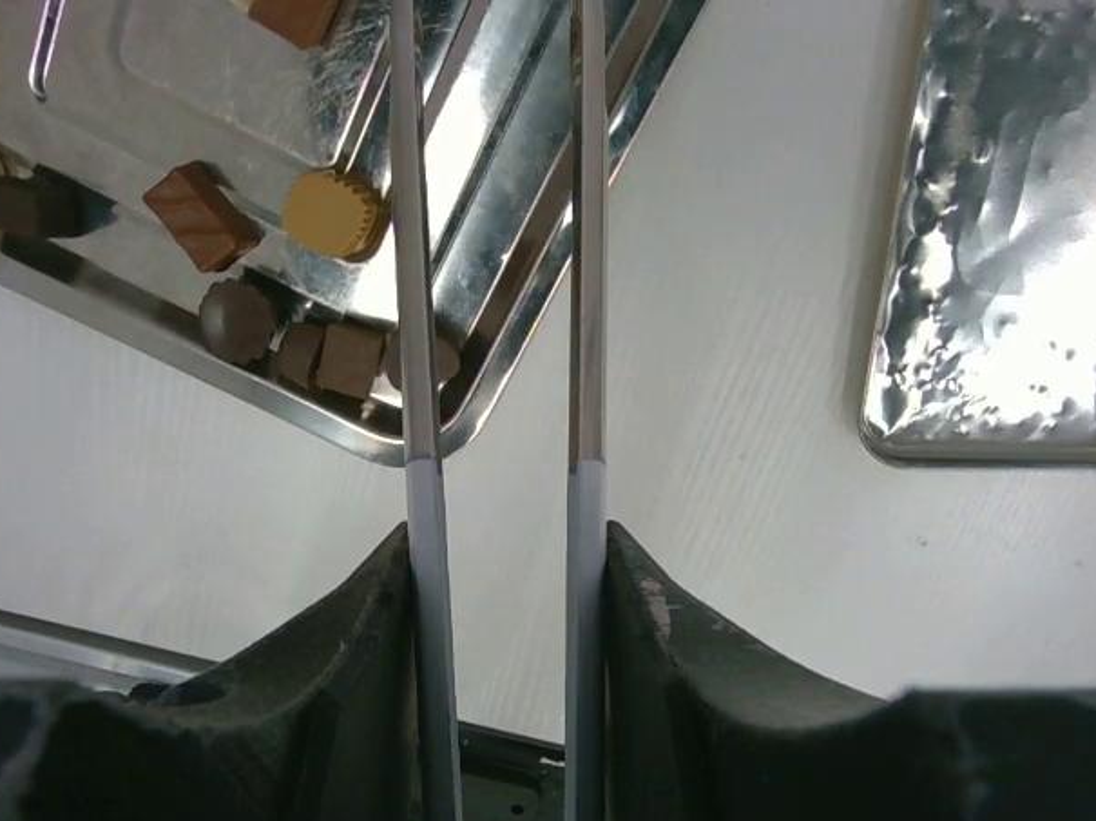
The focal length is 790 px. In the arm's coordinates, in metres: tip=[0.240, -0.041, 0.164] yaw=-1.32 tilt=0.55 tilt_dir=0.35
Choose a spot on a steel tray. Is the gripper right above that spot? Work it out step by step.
Steel tray: pixel (144, 86)
Where the gripper would land: (539, 348)
Error right in the image ≈ -0.136 m
Error up in the image ≈ 0.093 m
Image right, in the arm's axes = (cos(yaw), sin(yaw)) = (cos(-1.32), sin(-1.32)) = (0.248, -0.969)
Image up, in the arm's axes = (-sin(yaw), cos(yaw)) = (0.969, 0.248)
Move = error right × image right + error up × image up = -0.136 × (0.248, -0.969) + 0.093 × (0.969, 0.248) = (0.056, 0.155) m
Target = tip + move = (0.240, -0.041) + (0.056, 0.155) = (0.296, 0.114) m
Distance to move = √(0.056² + 0.155²) = 0.165 m
Lined up (within 0.02 m)? 0.165 ≥ 0.02, so no
